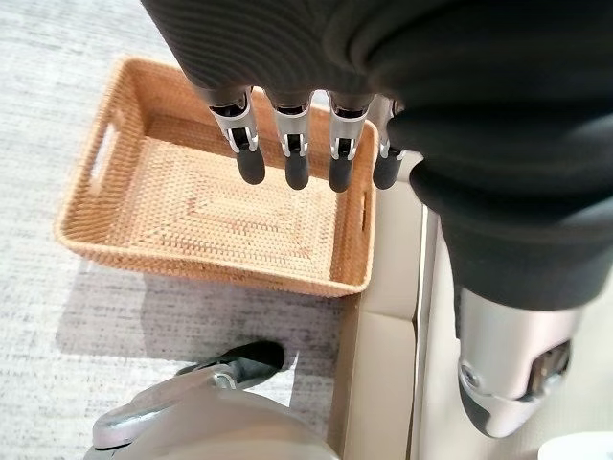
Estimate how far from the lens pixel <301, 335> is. 57.8 cm
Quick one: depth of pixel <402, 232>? 42.7 cm
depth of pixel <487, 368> 7.5 cm
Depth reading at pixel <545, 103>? 4.5 cm
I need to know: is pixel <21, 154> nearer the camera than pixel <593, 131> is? no
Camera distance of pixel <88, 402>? 46.3 cm
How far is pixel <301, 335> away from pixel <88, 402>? 35.0 cm
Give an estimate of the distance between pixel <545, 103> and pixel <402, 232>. 39.3 cm
